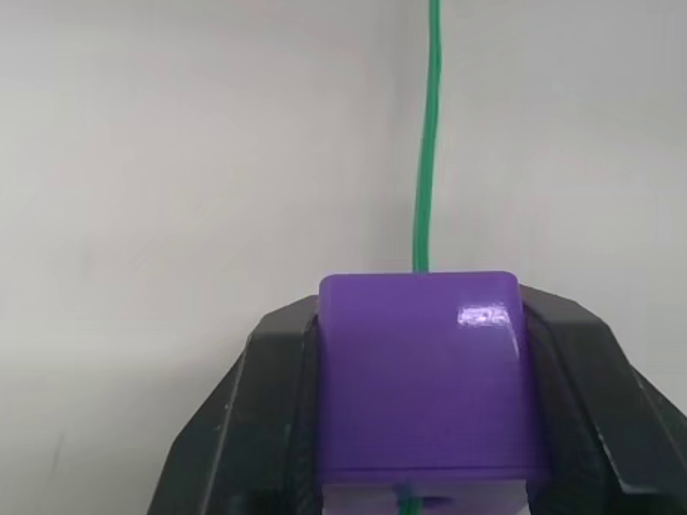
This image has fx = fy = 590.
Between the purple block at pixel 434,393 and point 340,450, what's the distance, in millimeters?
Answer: 14 mm
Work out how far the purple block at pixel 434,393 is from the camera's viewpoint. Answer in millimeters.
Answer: 75 mm
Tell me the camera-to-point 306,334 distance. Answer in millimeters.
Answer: 78 mm
